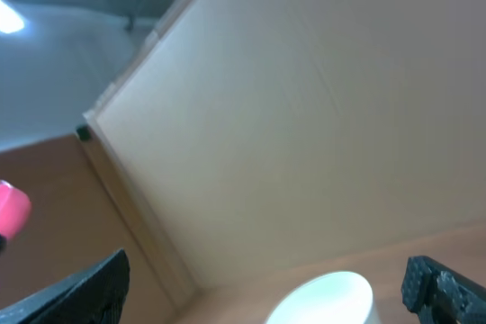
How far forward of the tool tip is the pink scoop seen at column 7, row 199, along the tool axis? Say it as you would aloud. nineteen centimetres
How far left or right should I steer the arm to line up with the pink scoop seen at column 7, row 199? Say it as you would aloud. left by twenty-nine centimetres
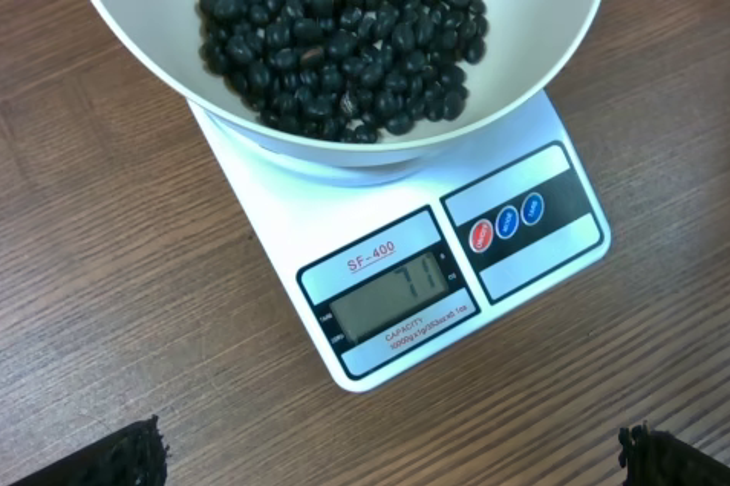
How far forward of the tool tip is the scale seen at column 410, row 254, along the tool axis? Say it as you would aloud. fourteen centimetres
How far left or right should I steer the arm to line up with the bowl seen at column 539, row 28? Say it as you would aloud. right by five centimetres
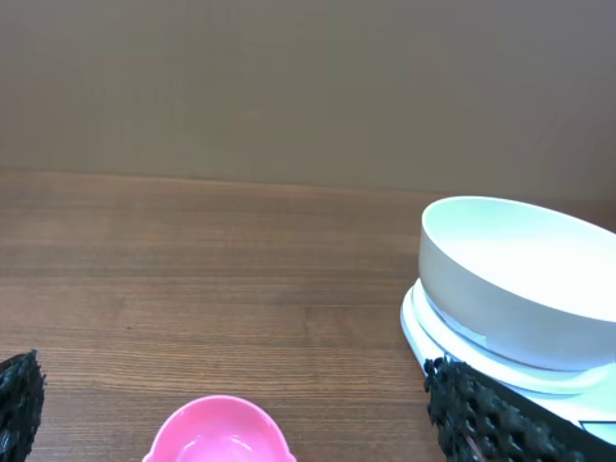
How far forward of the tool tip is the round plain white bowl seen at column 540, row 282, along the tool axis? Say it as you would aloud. twenty-three centimetres
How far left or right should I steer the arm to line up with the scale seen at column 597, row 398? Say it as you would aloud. right by twenty-four centimetres
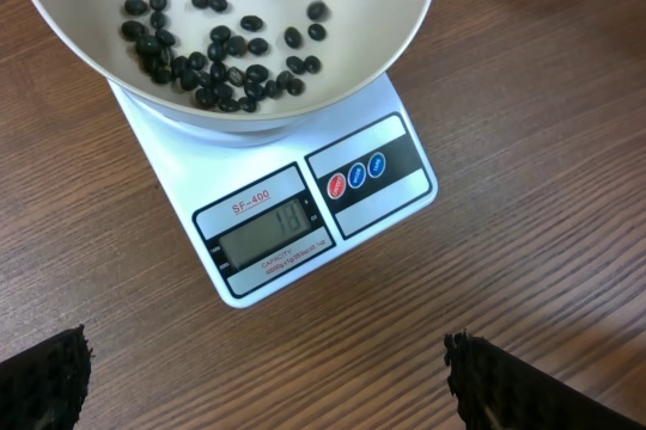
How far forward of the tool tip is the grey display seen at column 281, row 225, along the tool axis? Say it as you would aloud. thirteen centimetres
